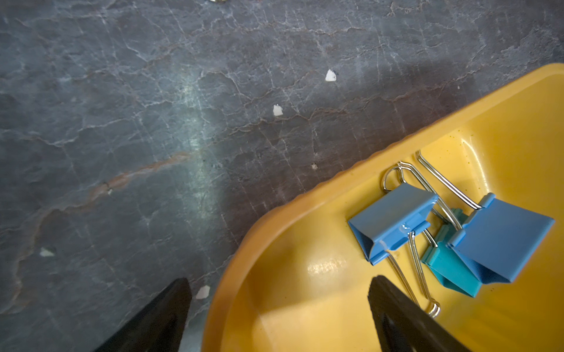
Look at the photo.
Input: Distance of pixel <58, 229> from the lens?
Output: about 10.2cm
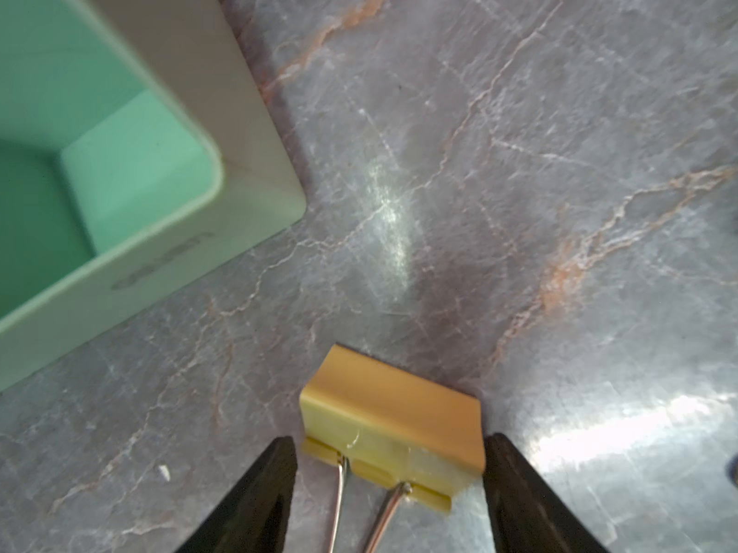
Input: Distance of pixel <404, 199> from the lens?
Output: about 9.9cm
